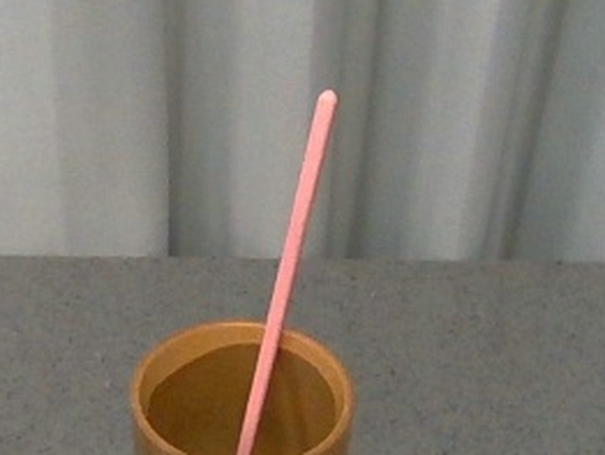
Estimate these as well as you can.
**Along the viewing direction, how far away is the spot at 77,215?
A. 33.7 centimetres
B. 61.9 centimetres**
B

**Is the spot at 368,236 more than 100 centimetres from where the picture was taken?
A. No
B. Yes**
A

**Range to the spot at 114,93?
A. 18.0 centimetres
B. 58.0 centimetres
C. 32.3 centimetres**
B

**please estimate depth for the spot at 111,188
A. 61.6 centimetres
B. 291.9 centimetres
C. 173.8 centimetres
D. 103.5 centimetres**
A

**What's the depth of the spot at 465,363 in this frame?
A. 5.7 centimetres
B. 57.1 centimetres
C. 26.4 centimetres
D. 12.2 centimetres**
B

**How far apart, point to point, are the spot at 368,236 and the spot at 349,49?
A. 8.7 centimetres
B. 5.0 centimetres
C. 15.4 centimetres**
C

